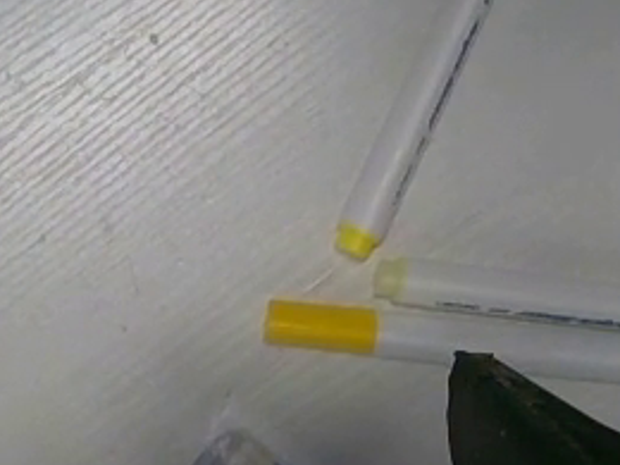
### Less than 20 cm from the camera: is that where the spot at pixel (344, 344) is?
No

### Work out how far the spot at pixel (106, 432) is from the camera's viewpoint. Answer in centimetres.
Around 26.4 cm.

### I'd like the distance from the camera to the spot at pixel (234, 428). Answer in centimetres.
Approximately 26.7 cm.

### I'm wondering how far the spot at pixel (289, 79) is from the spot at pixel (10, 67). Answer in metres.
I'd say 0.079 m.

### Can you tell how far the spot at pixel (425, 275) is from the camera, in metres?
The camera is 0.268 m from the spot at pixel (425, 275).

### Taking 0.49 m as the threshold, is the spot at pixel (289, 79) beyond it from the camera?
No

